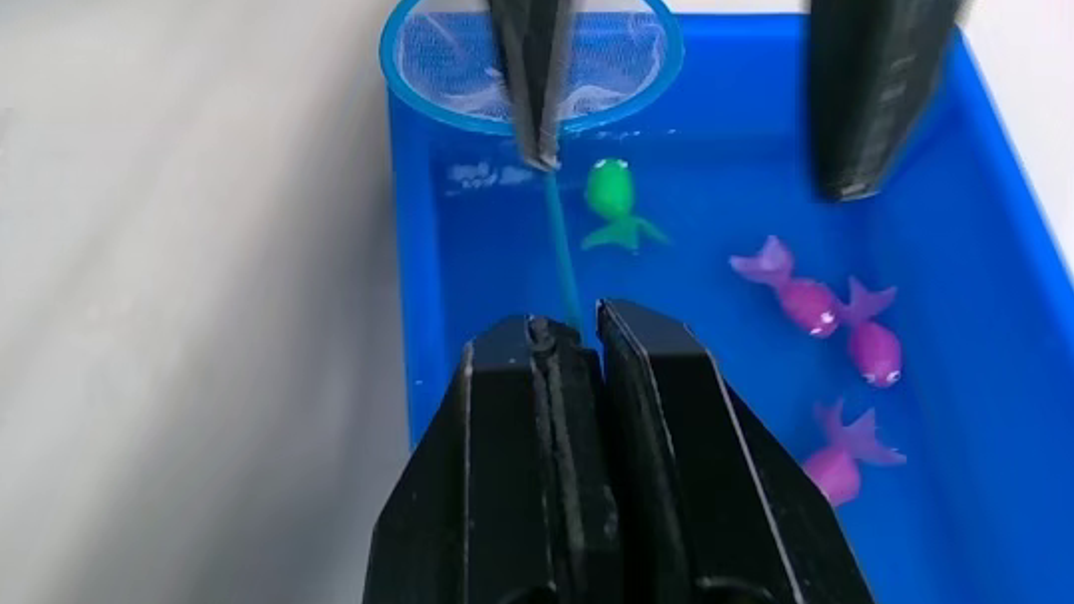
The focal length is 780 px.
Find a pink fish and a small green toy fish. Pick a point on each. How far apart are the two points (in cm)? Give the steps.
Pink fish: pixel (809, 302), depth: about 25.9 cm
Small green toy fish: pixel (610, 188), depth: about 26.5 cm
Difference across the image: about 7.6 cm
Depth difference = 26.5 - 25.9 = 0.6 cm
Total distance = sqrt(difference across the image^2 + depth difference^2) = sqrt(7.6^2 + 0.6^2) = 7.6 cm
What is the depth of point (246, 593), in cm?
22.3
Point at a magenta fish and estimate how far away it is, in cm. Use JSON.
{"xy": [871, 345], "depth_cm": 25.5}
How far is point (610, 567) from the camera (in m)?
0.061
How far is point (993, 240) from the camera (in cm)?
23.4
